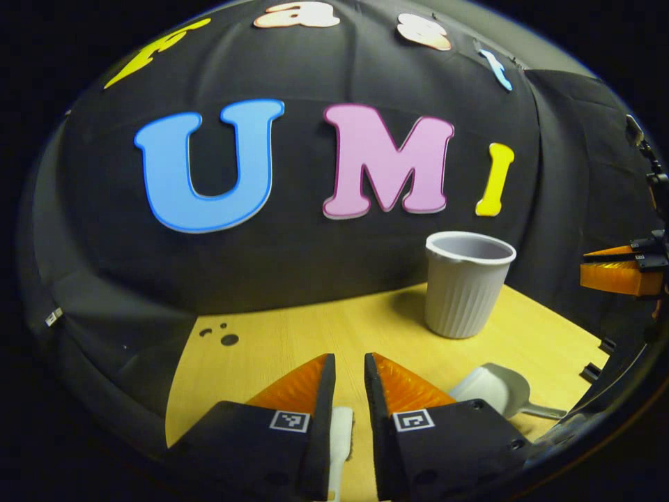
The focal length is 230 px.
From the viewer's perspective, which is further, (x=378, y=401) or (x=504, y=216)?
(x=504, y=216)

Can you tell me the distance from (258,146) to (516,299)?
85.6 cm

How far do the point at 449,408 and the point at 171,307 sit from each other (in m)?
0.635

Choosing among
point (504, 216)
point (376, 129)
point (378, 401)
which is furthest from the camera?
point (504, 216)

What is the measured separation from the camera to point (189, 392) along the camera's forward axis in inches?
11.54

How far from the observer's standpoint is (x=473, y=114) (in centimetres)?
39.4

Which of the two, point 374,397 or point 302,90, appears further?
point 302,90

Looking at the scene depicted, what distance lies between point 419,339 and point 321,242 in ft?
1.115

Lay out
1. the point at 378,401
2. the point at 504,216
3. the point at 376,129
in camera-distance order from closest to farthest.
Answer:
the point at 378,401 < the point at 376,129 < the point at 504,216

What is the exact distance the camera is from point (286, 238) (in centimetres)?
46.3

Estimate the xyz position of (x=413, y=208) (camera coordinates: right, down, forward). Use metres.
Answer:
(0.186, -0.116, 0.494)

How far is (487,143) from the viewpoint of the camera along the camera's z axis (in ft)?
1.433

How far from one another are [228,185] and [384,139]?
0.322 meters

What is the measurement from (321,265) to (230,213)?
0.247 m

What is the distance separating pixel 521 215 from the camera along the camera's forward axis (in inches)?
23.26

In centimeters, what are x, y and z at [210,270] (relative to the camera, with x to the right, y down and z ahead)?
(-28.2, 4.7, 44.8)

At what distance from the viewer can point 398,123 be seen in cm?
38.2

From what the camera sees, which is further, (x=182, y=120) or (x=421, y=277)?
(x=421, y=277)

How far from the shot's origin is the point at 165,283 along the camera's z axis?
424mm

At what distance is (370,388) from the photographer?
0.096 m

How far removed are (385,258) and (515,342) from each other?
43.5 cm

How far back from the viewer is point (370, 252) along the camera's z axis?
53.6 cm

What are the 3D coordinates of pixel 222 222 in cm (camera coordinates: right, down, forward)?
(-21.9, -6.5, 39.4)
